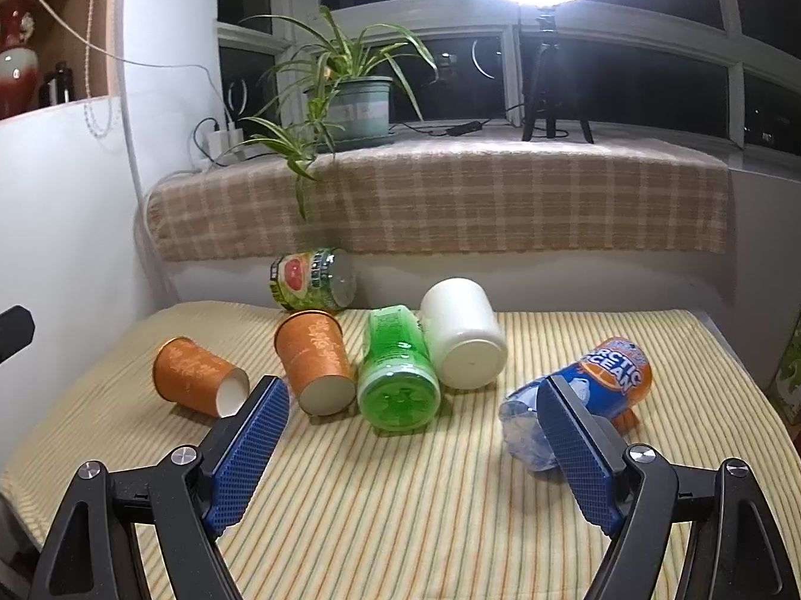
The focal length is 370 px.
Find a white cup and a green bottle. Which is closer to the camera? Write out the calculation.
White cup: pixel (465, 337), depth: about 30.1 cm
Green bottle: pixel (398, 388), depth: about 27.0 cm
Depths: 27.0 < 30.1
Closer: green bottle
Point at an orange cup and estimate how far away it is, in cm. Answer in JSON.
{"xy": [308, 340], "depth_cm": 31.6}
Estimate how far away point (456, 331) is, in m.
0.306
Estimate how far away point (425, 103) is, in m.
1.128
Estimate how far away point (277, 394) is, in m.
0.105
